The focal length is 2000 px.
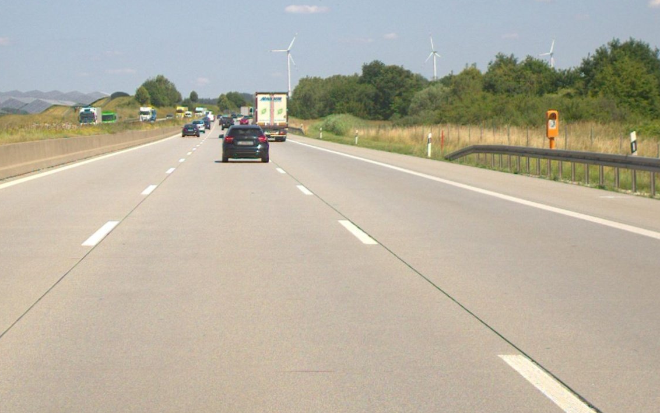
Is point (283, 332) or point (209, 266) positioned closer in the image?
point (283, 332)

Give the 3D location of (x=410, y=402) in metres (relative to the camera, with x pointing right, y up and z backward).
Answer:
(0.43, -1.04, -10.76)

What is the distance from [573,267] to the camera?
809 inches

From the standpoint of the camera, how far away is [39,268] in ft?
65.2

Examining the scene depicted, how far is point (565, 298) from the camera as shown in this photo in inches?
676

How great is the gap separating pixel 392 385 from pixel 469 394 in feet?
1.66

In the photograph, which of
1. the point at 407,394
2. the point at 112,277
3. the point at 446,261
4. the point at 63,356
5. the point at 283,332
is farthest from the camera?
the point at 446,261

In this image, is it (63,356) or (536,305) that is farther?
(536,305)

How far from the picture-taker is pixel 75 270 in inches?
781

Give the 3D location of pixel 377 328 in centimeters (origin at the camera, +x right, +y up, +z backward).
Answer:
(34, -88, -1460)

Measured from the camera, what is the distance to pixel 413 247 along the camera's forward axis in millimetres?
23701

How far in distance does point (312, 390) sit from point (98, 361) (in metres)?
1.72

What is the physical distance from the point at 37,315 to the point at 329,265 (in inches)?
238

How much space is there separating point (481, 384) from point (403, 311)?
416 centimetres

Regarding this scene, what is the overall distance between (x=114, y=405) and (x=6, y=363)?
1.93m

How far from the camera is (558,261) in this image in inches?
847

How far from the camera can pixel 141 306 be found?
52.8ft

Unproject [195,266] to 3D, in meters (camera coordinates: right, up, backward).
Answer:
(-1.36, -0.61, -20.14)

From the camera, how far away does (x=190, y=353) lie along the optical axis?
12.9 m

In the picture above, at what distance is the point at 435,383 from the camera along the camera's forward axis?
37.9 feet

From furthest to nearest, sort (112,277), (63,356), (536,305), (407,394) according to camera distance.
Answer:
(112,277) → (536,305) → (63,356) → (407,394)

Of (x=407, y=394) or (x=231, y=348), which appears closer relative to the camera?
(x=407, y=394)

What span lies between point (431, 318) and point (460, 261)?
6.20 m
